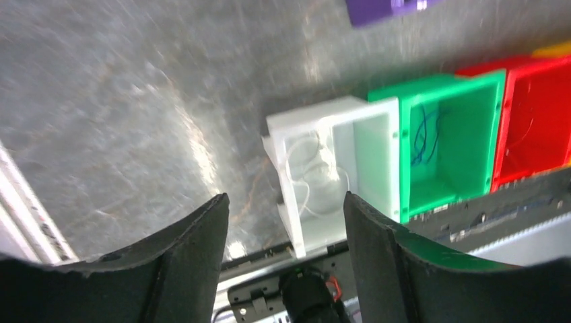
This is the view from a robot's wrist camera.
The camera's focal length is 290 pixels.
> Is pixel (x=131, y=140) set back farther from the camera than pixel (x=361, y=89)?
No.
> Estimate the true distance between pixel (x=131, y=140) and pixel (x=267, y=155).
141 mm.
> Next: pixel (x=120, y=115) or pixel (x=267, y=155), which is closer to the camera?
Pixel (x=120, y=115).
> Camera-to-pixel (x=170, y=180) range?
314 mm.
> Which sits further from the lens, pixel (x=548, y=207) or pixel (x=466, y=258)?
Pixel (x=548, y=207).
